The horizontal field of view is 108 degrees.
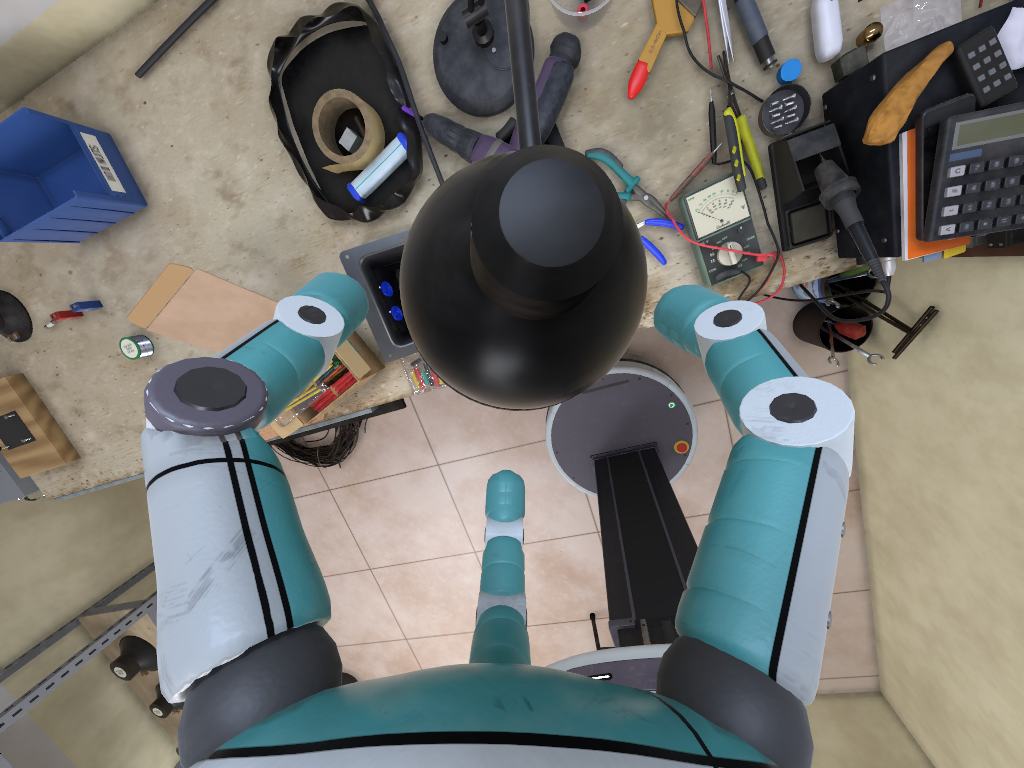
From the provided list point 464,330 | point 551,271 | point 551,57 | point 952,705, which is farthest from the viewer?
point 952,705

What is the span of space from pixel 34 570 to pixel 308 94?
2181mm

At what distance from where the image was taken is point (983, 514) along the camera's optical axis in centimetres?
95.2

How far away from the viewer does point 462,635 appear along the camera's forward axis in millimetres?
2036

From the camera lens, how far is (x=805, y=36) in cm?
54.2

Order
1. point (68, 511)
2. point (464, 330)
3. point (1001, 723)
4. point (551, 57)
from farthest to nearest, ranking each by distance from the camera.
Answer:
point (68, 511)
point (1001, 723)
point (551, 57)
point (464, 330)

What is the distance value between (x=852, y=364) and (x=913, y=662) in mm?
1180

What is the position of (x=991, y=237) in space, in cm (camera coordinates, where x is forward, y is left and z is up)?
(71.6, -92.1, 28.1)

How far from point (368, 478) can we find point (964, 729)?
7.791 ft

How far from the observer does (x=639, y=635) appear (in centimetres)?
67.8

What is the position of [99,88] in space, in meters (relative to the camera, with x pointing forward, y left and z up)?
(0.727, 0.804, 0.576)

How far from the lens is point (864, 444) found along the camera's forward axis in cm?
134.8

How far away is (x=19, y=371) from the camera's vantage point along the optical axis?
3.239ft

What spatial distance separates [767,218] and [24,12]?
4.169ft

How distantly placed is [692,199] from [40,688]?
2286 millimetres

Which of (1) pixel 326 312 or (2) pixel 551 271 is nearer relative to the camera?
(1) pixel 326 312

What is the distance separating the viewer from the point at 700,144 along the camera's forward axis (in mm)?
602

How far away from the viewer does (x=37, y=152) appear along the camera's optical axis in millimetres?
735

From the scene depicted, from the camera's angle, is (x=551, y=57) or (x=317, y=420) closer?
(x=551, y=57)

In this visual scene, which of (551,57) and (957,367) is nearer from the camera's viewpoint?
(551,57)

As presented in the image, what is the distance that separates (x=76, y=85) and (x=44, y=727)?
2.233 metres

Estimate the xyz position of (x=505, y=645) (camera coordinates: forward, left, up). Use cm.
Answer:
(9.6, 0.2, -6.7)

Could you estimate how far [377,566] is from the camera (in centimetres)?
198.0
